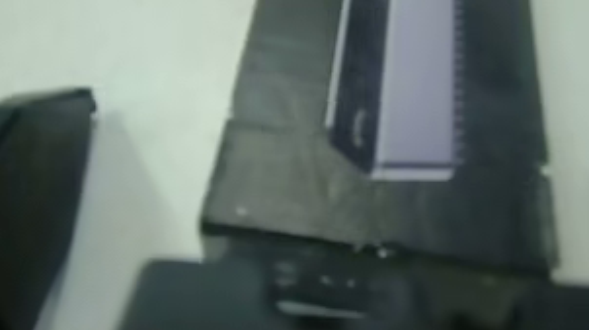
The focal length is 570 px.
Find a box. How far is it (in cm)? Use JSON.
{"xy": [383, 135], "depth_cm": 9.5}
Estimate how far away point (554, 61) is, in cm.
14.4
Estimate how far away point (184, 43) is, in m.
0.132
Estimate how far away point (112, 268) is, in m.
0.101
